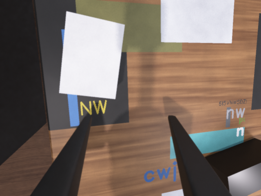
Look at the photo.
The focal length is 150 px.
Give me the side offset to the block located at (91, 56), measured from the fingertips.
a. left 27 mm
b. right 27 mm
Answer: a
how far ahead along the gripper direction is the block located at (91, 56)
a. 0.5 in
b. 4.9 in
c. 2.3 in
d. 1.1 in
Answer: a
